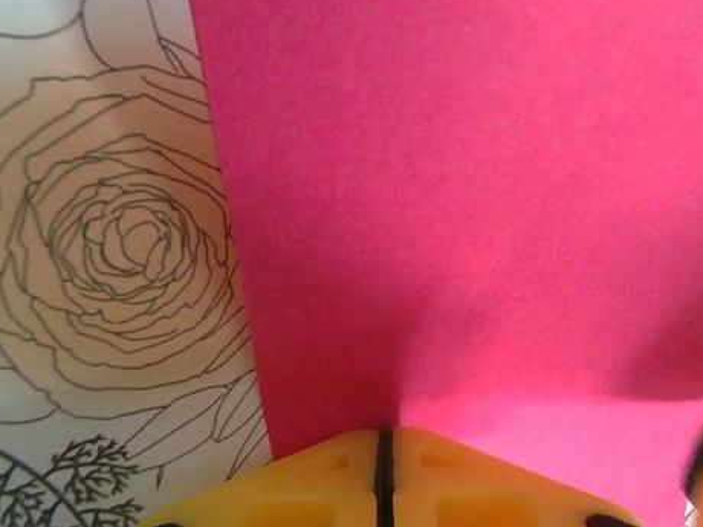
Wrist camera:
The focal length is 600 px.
gripper translation to the pink paper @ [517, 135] ... Right 2cm, up 5cm, forward 0cm
